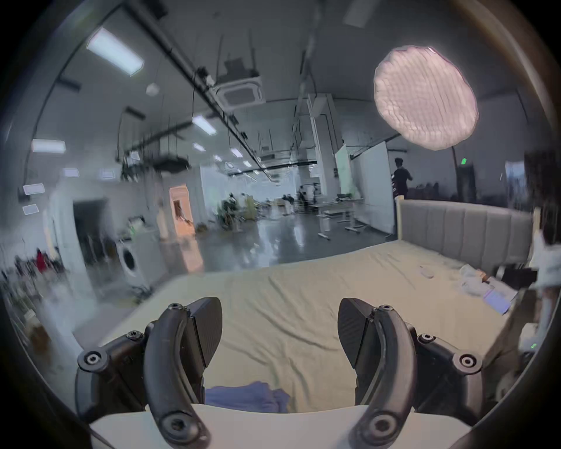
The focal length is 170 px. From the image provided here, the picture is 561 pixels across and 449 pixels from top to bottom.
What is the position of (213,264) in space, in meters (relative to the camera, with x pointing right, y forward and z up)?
(-1.291, 2.989, -0.749)

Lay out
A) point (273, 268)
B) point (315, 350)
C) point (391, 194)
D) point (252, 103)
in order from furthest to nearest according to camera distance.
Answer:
point (252, 103), point (391, 194), point (273, 268), point (315, 350)

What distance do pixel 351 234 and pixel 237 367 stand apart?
3442mm

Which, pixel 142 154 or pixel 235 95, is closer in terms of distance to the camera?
pixel 235 95

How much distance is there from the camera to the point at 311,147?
721.8 cm

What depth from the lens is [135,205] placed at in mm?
5508

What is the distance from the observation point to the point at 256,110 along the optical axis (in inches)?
244.70

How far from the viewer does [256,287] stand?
3.079 feet

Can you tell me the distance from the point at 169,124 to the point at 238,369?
8.154m

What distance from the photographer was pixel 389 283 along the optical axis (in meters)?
0.701

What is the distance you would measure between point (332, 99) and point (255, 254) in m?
6.757

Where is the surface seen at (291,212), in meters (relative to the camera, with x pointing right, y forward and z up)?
(0.511, 7.737, 0.613)

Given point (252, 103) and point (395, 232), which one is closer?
point (395, 232)

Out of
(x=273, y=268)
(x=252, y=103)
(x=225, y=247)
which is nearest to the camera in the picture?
(x=273, y=268)

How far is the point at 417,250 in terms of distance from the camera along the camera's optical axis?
942mm

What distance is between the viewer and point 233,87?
2389 millimetres

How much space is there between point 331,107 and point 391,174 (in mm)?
5035

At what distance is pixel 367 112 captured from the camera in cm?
610.9

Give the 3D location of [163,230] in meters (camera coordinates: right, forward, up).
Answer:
(-5.424, 6.479, -0.244)

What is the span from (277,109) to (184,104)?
3937 millimetres

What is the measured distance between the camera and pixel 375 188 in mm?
3118

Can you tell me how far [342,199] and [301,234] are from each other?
4.508 ft

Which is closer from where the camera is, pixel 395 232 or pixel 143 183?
pixel 395 232
